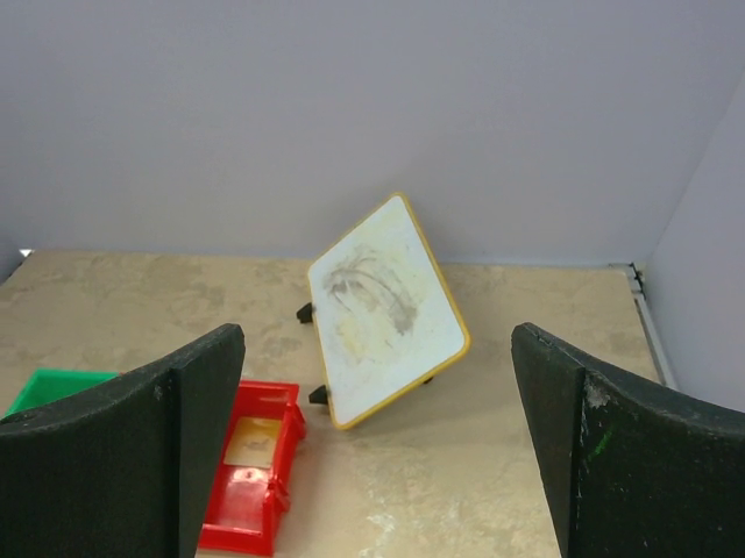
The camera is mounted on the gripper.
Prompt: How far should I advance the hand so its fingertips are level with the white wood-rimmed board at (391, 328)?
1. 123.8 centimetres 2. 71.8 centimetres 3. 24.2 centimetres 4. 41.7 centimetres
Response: 3

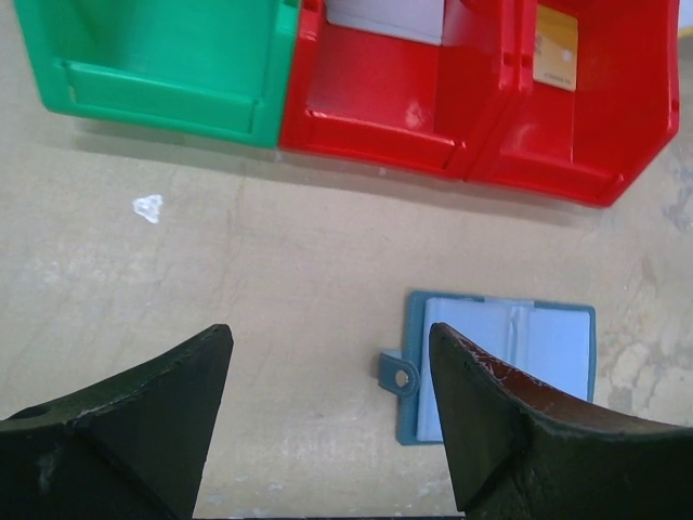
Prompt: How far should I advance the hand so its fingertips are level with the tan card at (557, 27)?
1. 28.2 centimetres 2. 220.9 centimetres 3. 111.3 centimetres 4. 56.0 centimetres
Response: 1

